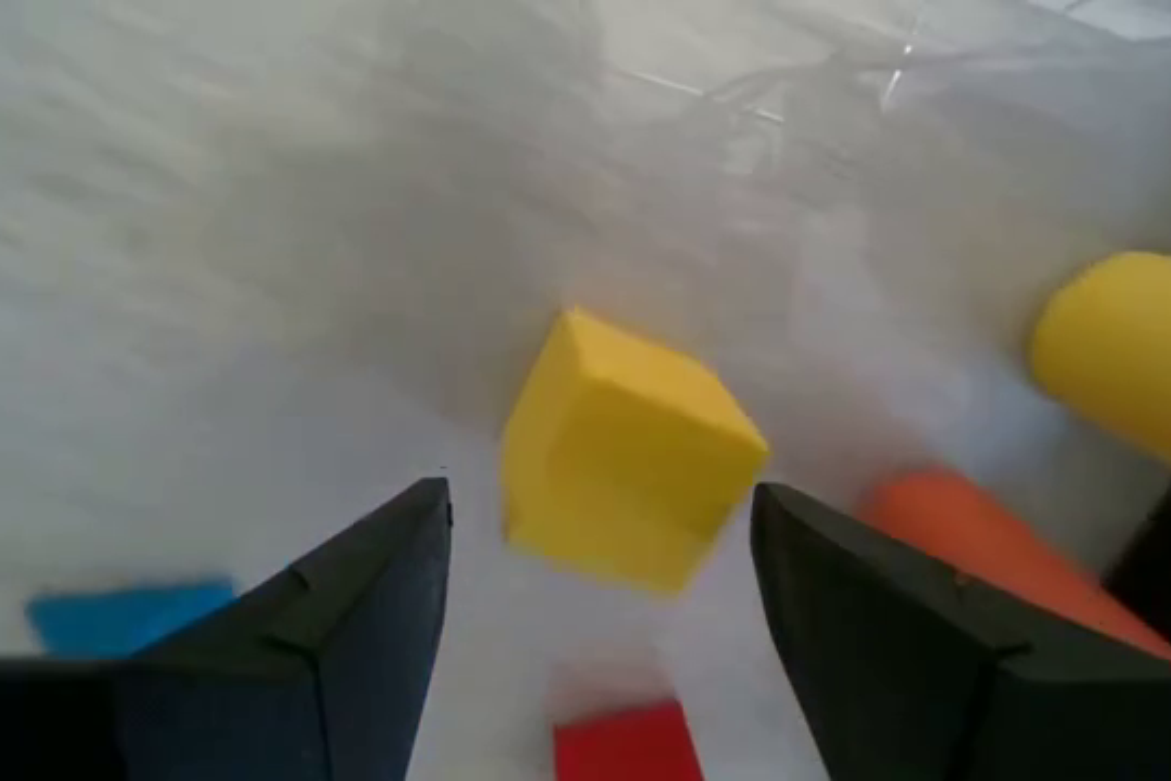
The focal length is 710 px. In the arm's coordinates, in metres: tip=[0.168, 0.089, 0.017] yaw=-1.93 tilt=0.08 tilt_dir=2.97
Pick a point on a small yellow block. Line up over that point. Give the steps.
Small yellow block: at (625, 452)
Where the gripper would land: (613, 510)
Error right in the image: about 0.000 m
Error up in the image: about 0.014 m
Image right, in the arm's axes = (cos(yaw), sin(yaw)) = (cos(-1.93), sin(-1.93)) = (-0.352, -0.936)
Image up, in the arm's axes = (-sin(yaw), cos(yaw)) = (0.936, -0.352)
Move = error right * image right + error up * image up = 0.000 * (-0.352, -0.936) + 0.014 * (0.936, -0.352) = (0.013, -0.005) m
Target = tip + move = (0.168, 0.089) + (0.013, -0.005) = (0.181, 0.084) m
Distance to move = sqrt(0.013^2 + (-0.005)^2) = 0.014 m
Lined up to begin with (within 0.02 m)? 0.014 < 0.02, so yes
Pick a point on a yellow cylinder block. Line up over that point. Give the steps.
Yellow cylinder block: at (1141, 346)
Where the gripper would land: (613, 510)
Error right in the image: about 0.082 m
Error up in the image: about 0.024 m
Image right, in the arm's axes = (cos(yaw), sin(yaw)) = (cos(-1.93), sin(-1.93)) = (-0.352, -0.936)
Image up, in the arm's axes = (-sin(yaw), cos(yaw)) = (0.936, -0.352)
Move = error right * image right + error up * image up = 0.082 * (-0.352, -0.936) + 0.024 * (0.936, -0.352) = (-0.006, -0.085) m
Target = tip + move = (0.168, 0.089) + (-0.006, -0.085) = (0.162, 0.004) m
Distance to move = sqrt((-0.006)^2 + (-0.085)^2) = 0.085 m
Lined up to begin with (within 0.02 m)? 0.085 >= 0.02, so no
